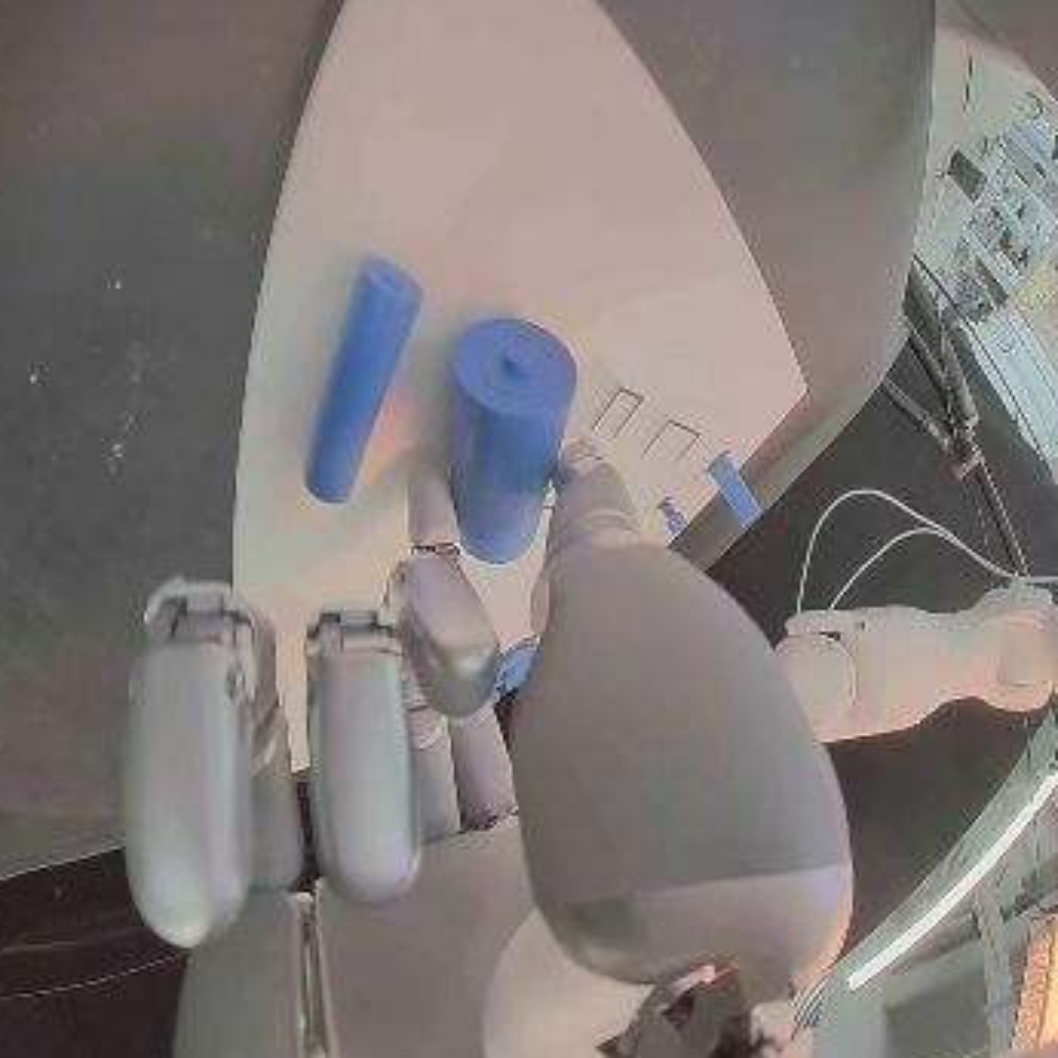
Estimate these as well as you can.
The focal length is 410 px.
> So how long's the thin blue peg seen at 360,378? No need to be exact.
about 5 centimetres
